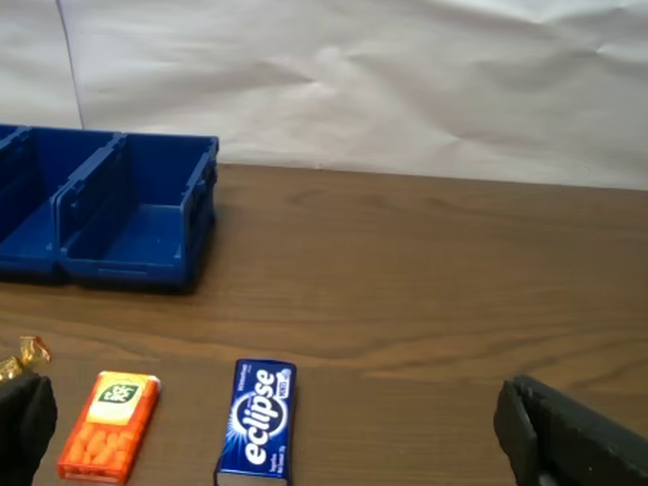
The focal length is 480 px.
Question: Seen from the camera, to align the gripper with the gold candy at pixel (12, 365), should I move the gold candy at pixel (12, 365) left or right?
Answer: right

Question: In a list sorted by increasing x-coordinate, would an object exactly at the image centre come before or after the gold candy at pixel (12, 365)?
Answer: after

